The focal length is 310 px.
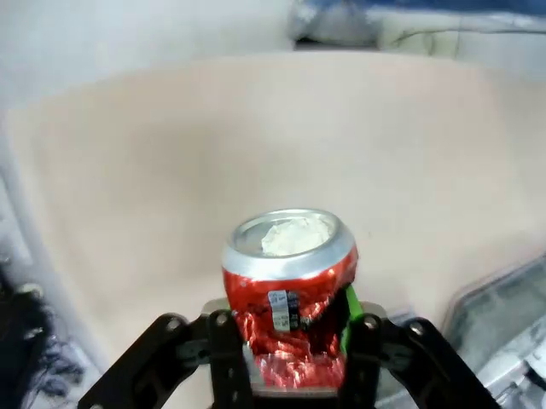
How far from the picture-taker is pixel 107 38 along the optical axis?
854mm

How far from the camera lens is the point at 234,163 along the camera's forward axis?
24.1 cm

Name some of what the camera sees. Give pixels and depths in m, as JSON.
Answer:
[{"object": "red can", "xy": [290, 256], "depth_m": 0.106}]

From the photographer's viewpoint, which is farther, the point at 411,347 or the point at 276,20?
the point at 276,20

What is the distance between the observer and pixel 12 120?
18.8 cm

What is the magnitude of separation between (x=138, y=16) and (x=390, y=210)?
3.399ft

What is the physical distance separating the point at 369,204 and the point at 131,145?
21.3 cm

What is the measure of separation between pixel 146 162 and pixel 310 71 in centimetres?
14.5

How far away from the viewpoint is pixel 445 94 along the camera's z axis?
237 mm

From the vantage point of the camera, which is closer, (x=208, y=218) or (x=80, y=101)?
(x=80, y=101)

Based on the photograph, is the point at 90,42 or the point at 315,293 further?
the point at 90,42

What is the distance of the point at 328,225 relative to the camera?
125 mm

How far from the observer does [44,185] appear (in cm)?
21.9

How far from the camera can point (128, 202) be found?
24.1 cm

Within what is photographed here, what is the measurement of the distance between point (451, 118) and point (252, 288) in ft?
0.833

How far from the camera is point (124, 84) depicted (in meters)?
0.198

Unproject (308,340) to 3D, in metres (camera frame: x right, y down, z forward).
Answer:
(0.014, 0.050, 0.110)

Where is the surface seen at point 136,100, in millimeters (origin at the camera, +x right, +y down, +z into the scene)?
(-101, -80, 205)
